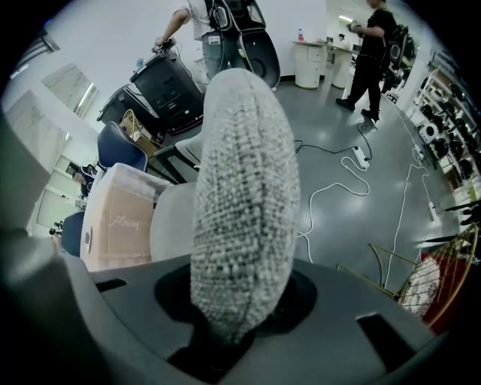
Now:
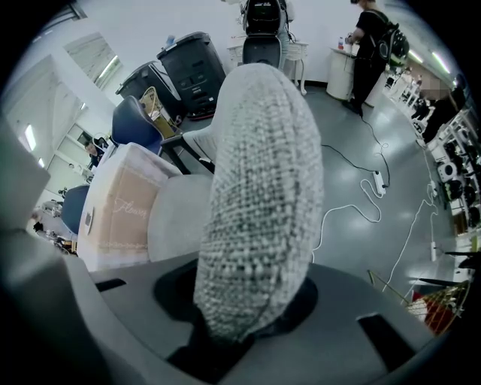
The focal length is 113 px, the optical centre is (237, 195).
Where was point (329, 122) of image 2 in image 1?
[301, 112]
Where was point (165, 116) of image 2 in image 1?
[147, 135]
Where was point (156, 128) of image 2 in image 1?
[139, 148]
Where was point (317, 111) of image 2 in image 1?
[288, 104]
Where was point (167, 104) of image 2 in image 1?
[146, 124]
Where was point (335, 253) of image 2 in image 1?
[329, 232]
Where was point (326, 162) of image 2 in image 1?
[303, 151]
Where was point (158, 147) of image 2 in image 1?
[143, 165]
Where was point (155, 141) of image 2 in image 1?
[139, 160]
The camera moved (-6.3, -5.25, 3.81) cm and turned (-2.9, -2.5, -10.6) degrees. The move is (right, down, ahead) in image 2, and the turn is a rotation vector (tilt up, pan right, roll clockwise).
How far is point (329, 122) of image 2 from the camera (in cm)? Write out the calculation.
Same point in image 1: (301, 112)
Lens distortion: too large to triangulate
Depth ≈ 93.2 cm
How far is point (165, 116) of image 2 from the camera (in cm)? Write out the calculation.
Same point in image 1: (147, 135)
Lens distortion: too large to triangulate
Depth ≈ 120.8 cm
